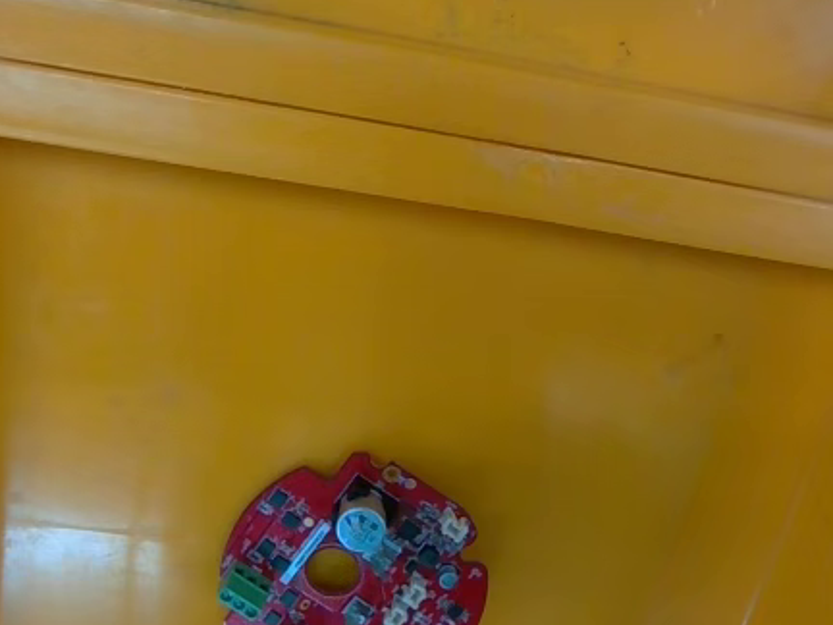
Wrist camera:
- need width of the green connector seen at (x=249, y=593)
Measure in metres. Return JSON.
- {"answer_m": 0.017}
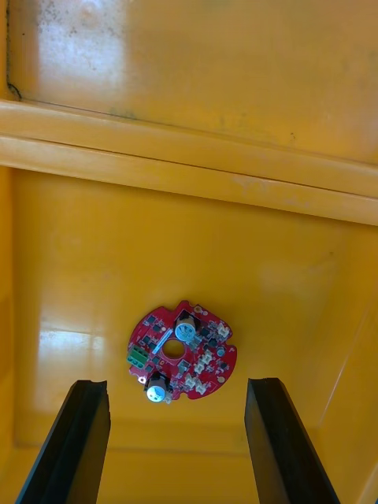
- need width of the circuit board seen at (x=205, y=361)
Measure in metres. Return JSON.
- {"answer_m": 0.091}
